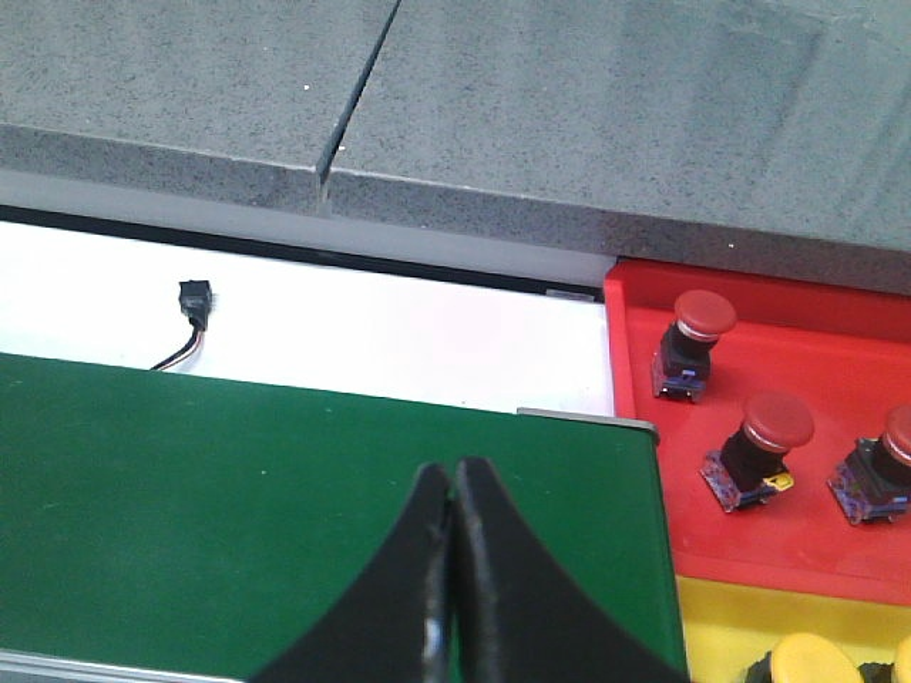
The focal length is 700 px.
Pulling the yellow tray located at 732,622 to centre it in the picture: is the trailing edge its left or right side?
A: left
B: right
B: right
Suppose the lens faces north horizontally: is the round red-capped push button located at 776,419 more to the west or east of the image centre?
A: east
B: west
A: east
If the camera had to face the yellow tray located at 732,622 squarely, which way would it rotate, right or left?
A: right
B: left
A: right
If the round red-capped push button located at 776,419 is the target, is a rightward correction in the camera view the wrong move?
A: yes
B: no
B: no
